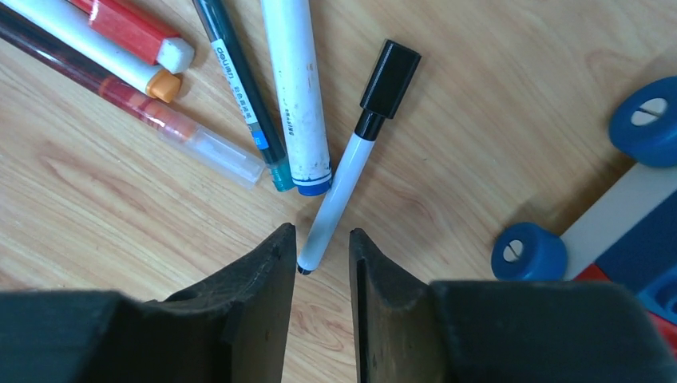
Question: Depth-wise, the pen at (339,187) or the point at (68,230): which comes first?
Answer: pen at (339,187)

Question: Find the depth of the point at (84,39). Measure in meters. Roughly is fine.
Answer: 0.12

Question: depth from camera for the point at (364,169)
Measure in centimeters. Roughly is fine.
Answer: 14

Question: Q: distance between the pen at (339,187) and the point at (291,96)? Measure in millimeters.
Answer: 39

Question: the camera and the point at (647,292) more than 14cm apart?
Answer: No.

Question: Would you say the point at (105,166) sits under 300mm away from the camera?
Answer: Yes.

